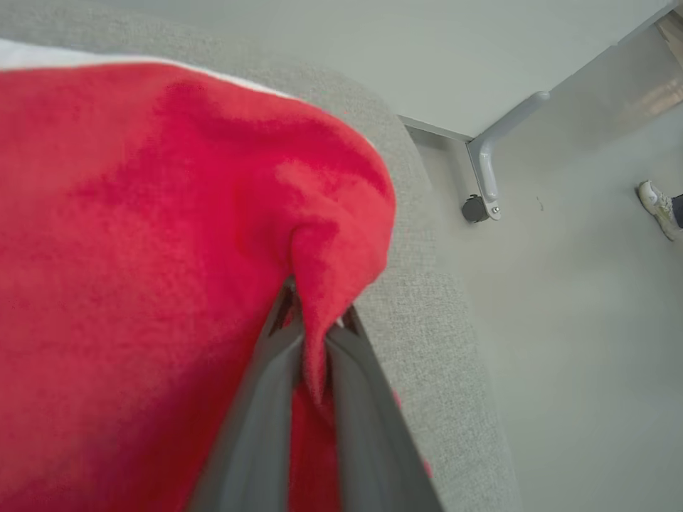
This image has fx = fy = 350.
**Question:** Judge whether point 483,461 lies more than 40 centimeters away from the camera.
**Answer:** no

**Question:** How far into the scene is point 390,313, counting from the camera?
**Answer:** I'd estimate 19.4 centimeters.

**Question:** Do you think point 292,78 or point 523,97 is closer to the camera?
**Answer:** I'd say point 292,78.

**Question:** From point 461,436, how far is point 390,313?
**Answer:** Close to 7.3 centimeters.

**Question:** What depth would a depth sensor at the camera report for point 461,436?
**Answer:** 19.0 centimeters or so.

